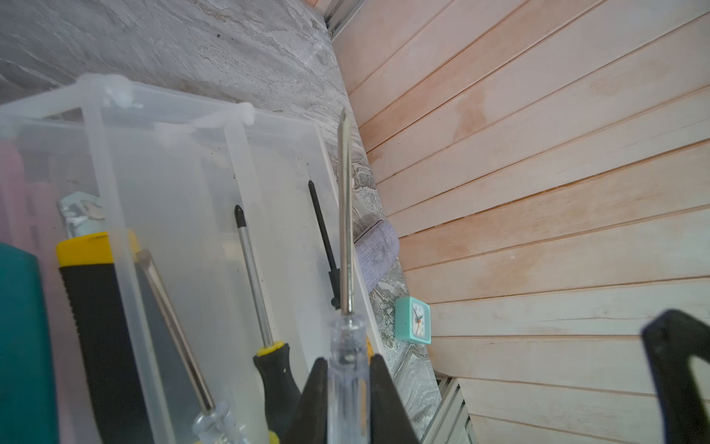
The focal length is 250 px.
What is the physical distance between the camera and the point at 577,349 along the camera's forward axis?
372 millimetres

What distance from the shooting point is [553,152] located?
354 mm

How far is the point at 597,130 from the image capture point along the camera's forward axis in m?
0.32

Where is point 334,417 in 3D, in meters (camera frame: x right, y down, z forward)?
(-0.004, 0.047, 0.066)

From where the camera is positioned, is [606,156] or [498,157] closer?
[606,156]

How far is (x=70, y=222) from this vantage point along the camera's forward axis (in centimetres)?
11.9

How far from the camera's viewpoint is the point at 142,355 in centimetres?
9.0

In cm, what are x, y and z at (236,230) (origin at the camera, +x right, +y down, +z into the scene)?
(-6.5, 0.1, 14.5)

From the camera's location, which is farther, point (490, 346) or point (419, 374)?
point (490, 346)

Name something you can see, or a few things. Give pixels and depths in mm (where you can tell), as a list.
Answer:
- yellow-and-black utility knife (91, 300): 114 mm
- clear-handled screwdriver (346, 230)
- black-and-yellow screwdriver (274, 369): 126 mm
- small teal clock (412, 319): 394 mm

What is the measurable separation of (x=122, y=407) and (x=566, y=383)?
542mm

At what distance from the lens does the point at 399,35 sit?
46.1cm

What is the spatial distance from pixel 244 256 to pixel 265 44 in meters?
0.34

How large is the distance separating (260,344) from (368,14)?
1.907ft

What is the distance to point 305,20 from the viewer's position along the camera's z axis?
43.3 centimetres

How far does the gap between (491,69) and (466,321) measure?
40.2 cm

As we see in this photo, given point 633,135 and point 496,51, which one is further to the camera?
point 496,51

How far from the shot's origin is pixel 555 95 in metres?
0.34
